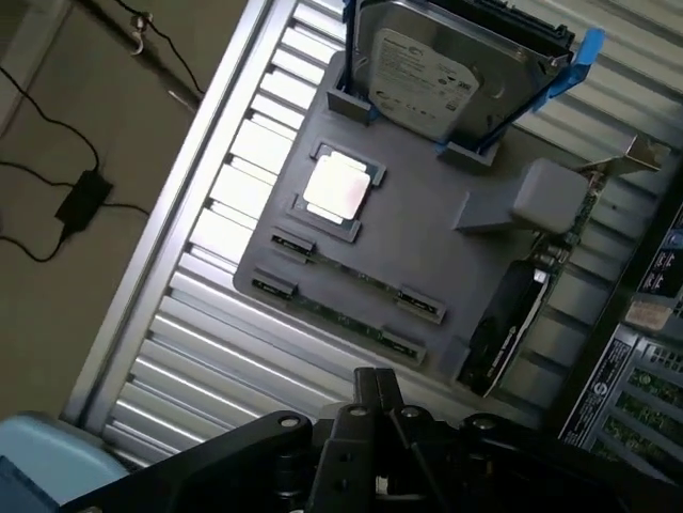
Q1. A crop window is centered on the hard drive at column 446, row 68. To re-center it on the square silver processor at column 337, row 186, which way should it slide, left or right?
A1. left

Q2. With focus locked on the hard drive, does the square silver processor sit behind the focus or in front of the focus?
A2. behind the focus

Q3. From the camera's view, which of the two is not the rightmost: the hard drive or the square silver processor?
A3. the square silver processor

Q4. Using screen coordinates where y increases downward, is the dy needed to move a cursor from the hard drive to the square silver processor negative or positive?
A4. positive

